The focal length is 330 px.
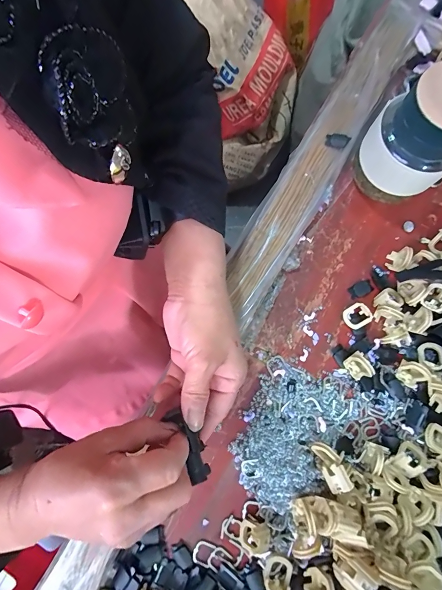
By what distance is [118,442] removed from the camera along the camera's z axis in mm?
220

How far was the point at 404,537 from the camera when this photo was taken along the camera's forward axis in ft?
0.843

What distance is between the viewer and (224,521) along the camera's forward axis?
0.944ft

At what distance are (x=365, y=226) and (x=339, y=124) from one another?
10.5 centimetres

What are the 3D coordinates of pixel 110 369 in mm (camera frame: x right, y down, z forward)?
(-122, 83, 361)

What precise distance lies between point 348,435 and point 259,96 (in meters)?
0.748

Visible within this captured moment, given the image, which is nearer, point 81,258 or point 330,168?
point 81,258

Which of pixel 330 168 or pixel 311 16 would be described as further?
pixel 311 16

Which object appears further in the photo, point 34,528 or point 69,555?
point 69,555

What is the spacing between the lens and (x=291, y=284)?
0.326m

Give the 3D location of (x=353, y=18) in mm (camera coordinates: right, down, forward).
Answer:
(228, -474, 558)

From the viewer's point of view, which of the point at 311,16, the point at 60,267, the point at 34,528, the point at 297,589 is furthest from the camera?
the point at 311,16

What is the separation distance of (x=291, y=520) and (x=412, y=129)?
333 millimetres

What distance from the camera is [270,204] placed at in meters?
0.324

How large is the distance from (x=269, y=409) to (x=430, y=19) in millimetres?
453

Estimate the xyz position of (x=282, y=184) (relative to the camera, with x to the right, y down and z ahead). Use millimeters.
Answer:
(62, -111, 328)

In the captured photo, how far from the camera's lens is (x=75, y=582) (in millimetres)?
267

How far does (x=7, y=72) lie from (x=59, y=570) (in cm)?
34.7

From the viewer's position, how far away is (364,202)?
0.338 metres

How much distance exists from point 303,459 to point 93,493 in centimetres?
17.4

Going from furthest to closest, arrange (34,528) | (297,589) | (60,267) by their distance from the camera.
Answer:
(297,589), (34,528), (60,267)

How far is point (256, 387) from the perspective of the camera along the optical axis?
30.8cm

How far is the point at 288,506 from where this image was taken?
0.901ft
